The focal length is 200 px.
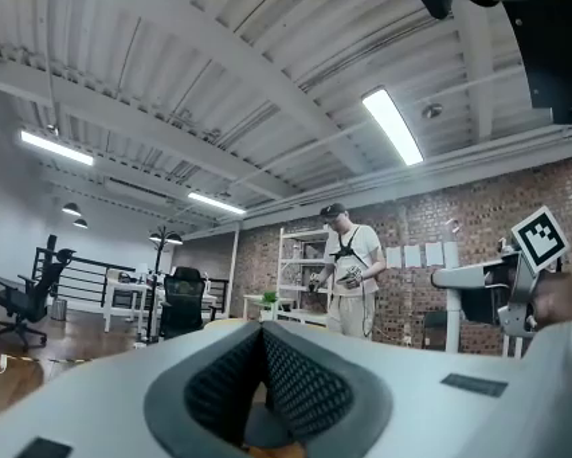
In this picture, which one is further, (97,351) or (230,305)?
(230,305)

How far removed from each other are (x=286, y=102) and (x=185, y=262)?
747.9cm

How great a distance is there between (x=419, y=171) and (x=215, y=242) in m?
6.407

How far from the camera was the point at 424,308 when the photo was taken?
2809 millimetres

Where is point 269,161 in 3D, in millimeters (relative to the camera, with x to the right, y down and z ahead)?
(-316, -1320, 3846)

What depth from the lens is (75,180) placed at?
3997 mm

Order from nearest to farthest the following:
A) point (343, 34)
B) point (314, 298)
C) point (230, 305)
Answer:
point (343, 34) < point (314, 298) < point (230, 305)

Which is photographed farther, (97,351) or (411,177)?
(411,177)

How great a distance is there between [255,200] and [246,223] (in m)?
1.000

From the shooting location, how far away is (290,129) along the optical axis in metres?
2.940

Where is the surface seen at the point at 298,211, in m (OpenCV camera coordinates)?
(0.319, -0.431, 5.025)

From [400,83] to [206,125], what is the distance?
9.155 feet

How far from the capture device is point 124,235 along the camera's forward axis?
16.756 ft

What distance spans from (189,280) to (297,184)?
126.83 inches

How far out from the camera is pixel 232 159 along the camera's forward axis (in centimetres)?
358.4

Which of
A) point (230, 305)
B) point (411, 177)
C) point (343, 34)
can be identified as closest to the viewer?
point (343, 34)

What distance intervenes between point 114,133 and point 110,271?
2790mm

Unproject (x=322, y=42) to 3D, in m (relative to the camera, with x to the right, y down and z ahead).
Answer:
(0.423, -1.852, 1.578)

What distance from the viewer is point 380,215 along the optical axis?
11.797ft

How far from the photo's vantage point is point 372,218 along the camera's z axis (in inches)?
145.30

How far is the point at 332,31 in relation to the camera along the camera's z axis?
1456 millimetres

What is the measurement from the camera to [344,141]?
113.56 inches

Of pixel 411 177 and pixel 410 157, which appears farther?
pixel 411 177
